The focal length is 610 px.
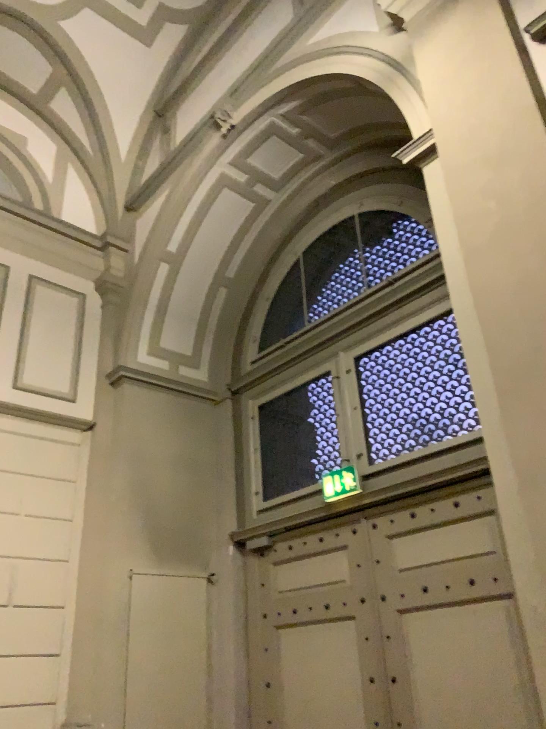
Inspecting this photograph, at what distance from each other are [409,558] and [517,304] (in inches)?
90.9

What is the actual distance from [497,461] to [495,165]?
4.69 feet

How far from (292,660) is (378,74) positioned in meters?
4.42

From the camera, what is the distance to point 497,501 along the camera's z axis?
2.67 metres

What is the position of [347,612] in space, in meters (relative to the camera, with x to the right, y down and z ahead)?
(0.56, 1.90, 4.52)

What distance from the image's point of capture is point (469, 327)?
2.97 metres

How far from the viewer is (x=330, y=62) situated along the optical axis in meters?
4.58

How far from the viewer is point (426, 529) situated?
13.9 ft

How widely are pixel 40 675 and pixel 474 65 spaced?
5.21m

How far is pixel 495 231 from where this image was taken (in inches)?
113

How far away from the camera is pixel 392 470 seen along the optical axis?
4.53m

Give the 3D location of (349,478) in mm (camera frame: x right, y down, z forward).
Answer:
(608, 945, 4738)

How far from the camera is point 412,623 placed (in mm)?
4109

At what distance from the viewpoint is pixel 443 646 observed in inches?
153

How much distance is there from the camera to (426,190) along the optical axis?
3574 millimetres

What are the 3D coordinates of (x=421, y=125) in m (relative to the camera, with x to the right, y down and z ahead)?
(0.88, -1.36, 3.57)
